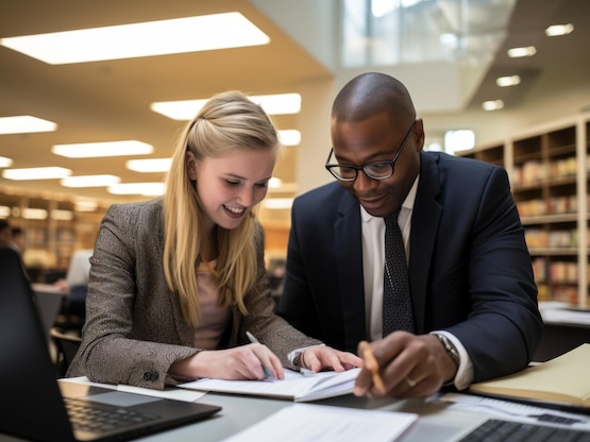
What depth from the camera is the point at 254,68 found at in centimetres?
641

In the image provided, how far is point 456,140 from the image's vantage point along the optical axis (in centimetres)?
949

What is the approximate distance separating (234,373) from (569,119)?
6.63 metres

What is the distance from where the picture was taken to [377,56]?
761 centimetres

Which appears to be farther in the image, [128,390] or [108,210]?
[108,210]

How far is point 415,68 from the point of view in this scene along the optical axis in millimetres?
8133

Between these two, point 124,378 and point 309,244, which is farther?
point 309,244

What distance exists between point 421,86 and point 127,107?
3.98 meters

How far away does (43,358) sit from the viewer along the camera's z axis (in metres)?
0.79

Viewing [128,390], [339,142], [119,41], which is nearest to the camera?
[128,390]

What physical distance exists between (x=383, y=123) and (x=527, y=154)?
6741 mm

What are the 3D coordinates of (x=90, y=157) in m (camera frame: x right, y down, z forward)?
(-3.64, -1.13, 10.91)

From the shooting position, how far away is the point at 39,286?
728 cm

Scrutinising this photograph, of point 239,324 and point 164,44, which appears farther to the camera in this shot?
point 164,44

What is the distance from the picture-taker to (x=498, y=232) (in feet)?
5.15

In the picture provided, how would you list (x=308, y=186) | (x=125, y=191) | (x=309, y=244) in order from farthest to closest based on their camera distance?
1. (x=125, y=191)
2. (x=308, y=186)
3. (x=309, y=244)

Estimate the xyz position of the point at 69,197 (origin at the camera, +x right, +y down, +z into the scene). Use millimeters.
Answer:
(-5694, -604, 15449)

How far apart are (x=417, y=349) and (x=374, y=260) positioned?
750 mm

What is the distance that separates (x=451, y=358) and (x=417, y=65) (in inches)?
295

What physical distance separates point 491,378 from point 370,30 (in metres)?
6.84

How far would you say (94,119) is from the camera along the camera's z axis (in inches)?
335

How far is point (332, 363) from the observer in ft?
4.50

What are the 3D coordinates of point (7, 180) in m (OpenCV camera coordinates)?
(-6.22, -0.89, 13.24)
